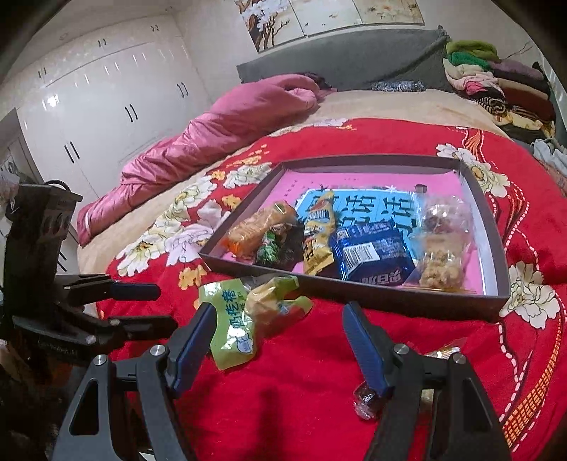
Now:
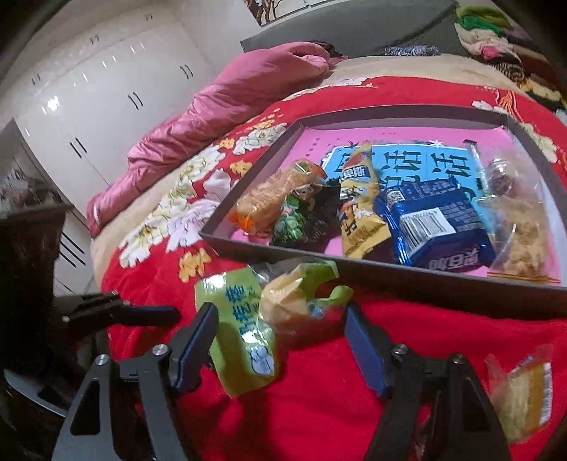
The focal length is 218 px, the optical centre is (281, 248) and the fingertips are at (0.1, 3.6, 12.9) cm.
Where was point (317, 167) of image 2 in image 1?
[291, 208]
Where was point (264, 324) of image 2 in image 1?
[247, 317]
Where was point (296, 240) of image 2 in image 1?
[271, 262]
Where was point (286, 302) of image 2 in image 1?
[263, 300]
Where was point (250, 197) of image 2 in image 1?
[239, 228]
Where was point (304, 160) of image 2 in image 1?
[282, 202]
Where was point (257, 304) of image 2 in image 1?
[243, 304]
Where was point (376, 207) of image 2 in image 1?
[329, 241]
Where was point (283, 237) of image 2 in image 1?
[263, 259]
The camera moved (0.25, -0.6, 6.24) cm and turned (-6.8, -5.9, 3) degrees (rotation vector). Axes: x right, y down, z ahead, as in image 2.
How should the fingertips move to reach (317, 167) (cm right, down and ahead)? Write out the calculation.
Match in image 1: (291, 208)
Lens distortion: too large to triangulate
Depth by eye ~ 18.4 cm
Right of the camera ~ 3.2 cm
Down from the camera ~ -7.2 cm
Offset = (right, down, depth) - fingertips = (3.2, -7.2, 18.4) - (0.1, 3.6, 12.9) = (3.1, -10.8, 5.5) cm
Would the fingertips close on that exact spot? no
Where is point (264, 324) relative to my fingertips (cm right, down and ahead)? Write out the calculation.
Match in image 1: (247, 317)
Lens distortion: small
Corrected for the turn = (247, 317) rotated by (6.8, 5.9, -3) degrees = (273, 290)
Shift in y = 290 - 324 = -34 px
Pixels from centre = 290 - 248 = 42 px
Depth = (focal length * move down - pixels from centre * move ahead) / shift = (218 * (-0.6) - 42 * 6.24) / (-34) = (-130.8 - 262.08) / (-34) = -392.88 / (-34) = 11.6 cm
Right of the camera ~ -0.9 cm
Down from the camera ~ 4.2 cm
Offset = (right, down, depth) - fingertips = (-0.9, 4.2, 11.6) - (0.1, 3.6, 12.9) = (-1.0, 0.6, -1.3) cm
Would the fingertips close on that exact spot? yes
